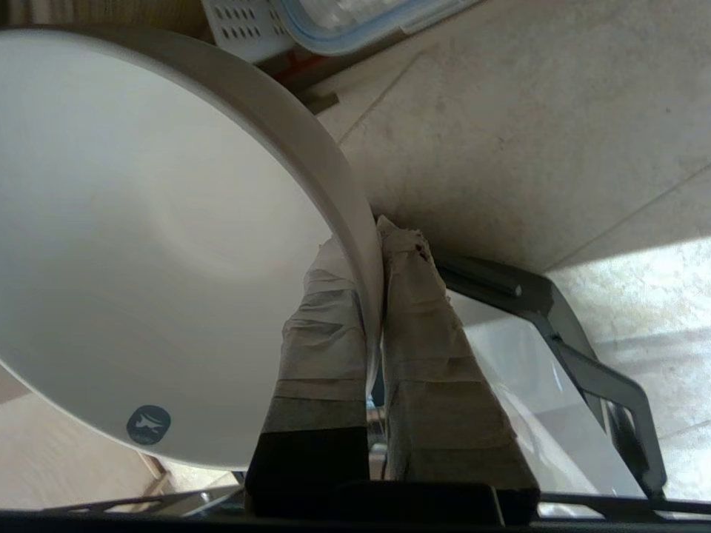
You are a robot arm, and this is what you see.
Q1. Tell me the distance between the camera and the spot at pixel (x=589, y=145).
A1. 60.7 centimeters

Q2. Tell me how far into the scene the spot at pixel (x=609, y=353) sits, measured from the camera.
A2. 71.7 centimeters

Q3. Find the distance between the spot at pixel (x=355, y=27) and the camera.
A3. 34.2 centimeters

Q4. Give the depth of the spot at pixel (x=548, y=86) relative to the camera.
A4. 59.5 centimeters

Q5. Tell me how far into the scene the spot at pixel (x=362, y=106) sits, measured from the camera.
A5. 67.4 centimeters

